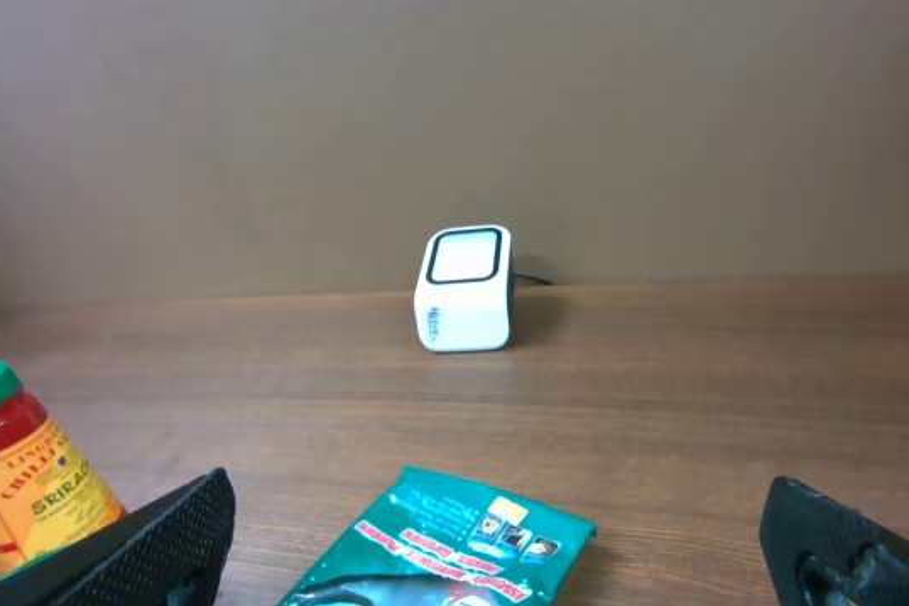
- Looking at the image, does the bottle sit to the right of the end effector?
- no
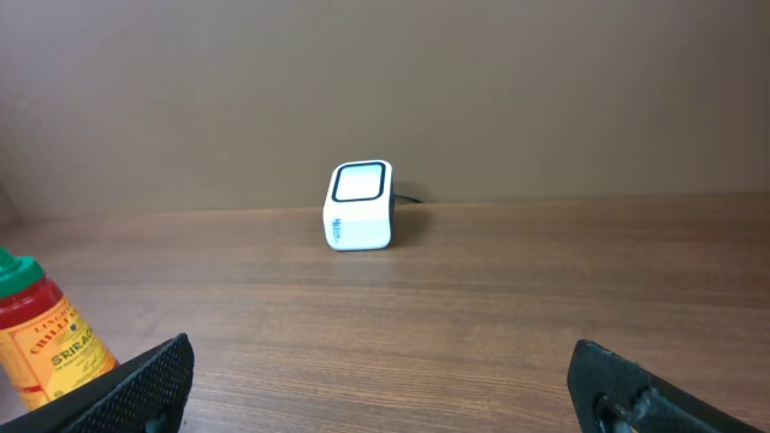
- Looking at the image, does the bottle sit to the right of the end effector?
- no
